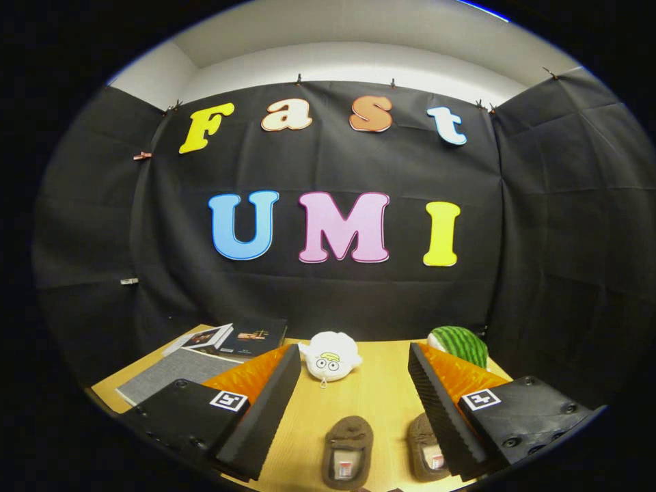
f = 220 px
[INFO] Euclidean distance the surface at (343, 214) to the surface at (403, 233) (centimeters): 27.1
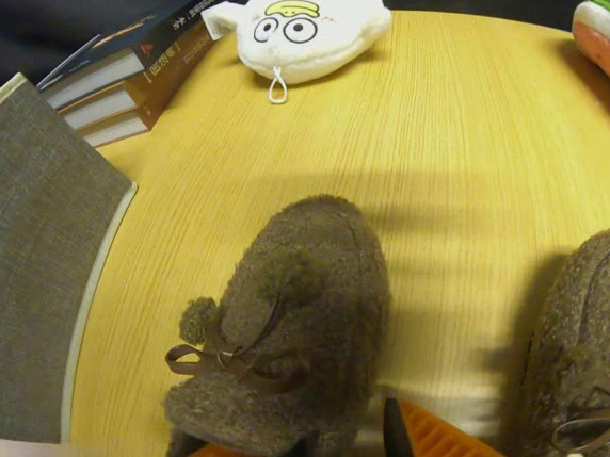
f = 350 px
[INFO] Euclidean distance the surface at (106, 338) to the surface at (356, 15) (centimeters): 39.2
